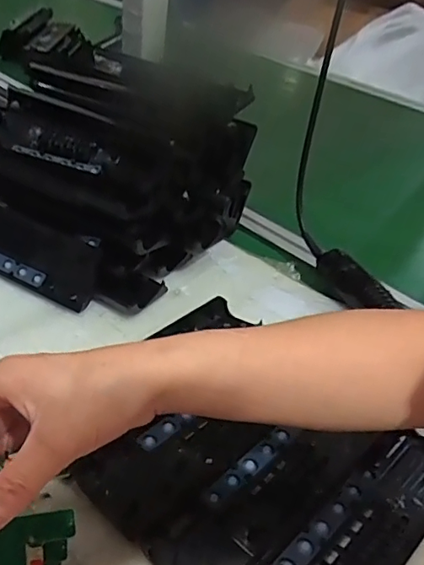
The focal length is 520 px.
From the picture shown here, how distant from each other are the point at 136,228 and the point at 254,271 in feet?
0.53

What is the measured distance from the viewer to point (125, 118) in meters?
0.57

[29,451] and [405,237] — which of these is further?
[405,237]

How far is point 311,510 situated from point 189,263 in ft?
1.08

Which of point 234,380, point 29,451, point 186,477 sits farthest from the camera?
point 186,477

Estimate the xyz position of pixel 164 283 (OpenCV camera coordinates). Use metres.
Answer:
(-0.055, 0.004, 0.589)

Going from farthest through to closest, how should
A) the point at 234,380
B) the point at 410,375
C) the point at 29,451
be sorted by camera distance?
the point at 410,375
the point at 234,380
the point at 29,451

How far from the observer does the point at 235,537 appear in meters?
0.35

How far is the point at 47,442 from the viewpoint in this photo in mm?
240

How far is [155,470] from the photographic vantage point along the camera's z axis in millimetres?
381

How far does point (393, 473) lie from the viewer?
413 millimetres

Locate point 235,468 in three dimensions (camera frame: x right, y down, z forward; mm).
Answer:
(19, 148, 398)

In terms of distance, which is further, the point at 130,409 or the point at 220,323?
the point at 220,323

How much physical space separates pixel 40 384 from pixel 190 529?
0.17 metres

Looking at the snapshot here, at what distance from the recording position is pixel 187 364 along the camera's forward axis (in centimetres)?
27.4

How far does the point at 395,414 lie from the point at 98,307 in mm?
315

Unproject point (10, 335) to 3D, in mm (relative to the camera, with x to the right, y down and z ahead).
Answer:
(-200, 53, 492)

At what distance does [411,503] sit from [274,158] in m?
0.64

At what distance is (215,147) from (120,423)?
0.39 m

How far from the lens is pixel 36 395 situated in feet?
0.83

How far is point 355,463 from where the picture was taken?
0.41 meters

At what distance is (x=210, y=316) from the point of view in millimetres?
537

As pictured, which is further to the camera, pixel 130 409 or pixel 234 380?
pixel 234 380
